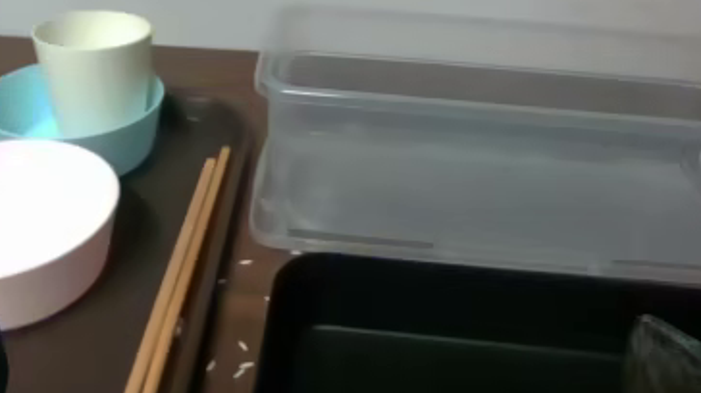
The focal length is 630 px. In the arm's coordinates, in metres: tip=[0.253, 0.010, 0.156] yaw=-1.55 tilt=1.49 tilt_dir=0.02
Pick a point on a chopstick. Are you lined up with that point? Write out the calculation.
Chopstick: pixel (222, 162)
Spot straight below the gripper: below the picture
Gap right in the picture ≈ -0.057 m
Gap up in the picture ≈ 0.301 m
Picture right, in the arm's axes = (cos(yaw), sin(yaw)) = (cos(-1.55), sin(-1.55)) = (0.021, -1.000)
Picture up, in the arm's axes = (-sin(yaw), cos(yaw)) = (1.000, 0.021)
Move = gap right × picture right + gap up × picture up = -0.057 × (0.021, -1.000) + 0.301 × (1.000, 0.021) = (0.300, 0.063) m
Target = tip + move = (0.253, 0.010) + (0.300, 0.063) = (0.553, 0.073) m
Length of the move = √(0.300² + 0.063²) = 0.307 m
Lined up (within 0.02 m)? 0.307 ≥ 0.02, so no
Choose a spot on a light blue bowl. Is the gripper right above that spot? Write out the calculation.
Light blue bowl: pixel (12, 104)
Spot straight below the gripper: below the picture
Gap right in the picture ≈ -0.200 m
Gap up in the picture ≈ 0.313 m
Picture right, in the arm's axes = (cos(yaw), sin(yaw)) = (cos(-1.55), sin(-1.55)) = (0.021, -1.000)
Picture up, in the arm's axes = (-sin(yaw), cos(yaw)) = (1.000, 0.021)
Move = gap right × picture right + gap up × picture up = -0.200 × (0.021, -1.000) + 0.313 × (1.000, 0.021) = (0.309, 0.207) m
Target = tip + move = (0.253, 0.010) + (0.309, 0.207) = (0.562, 0.217) m
Length of the move = √(0.309² + 0.207²) = 0.372 m
Lined up (within 0.02 m)? 0.372 ≥ 0.02, so no
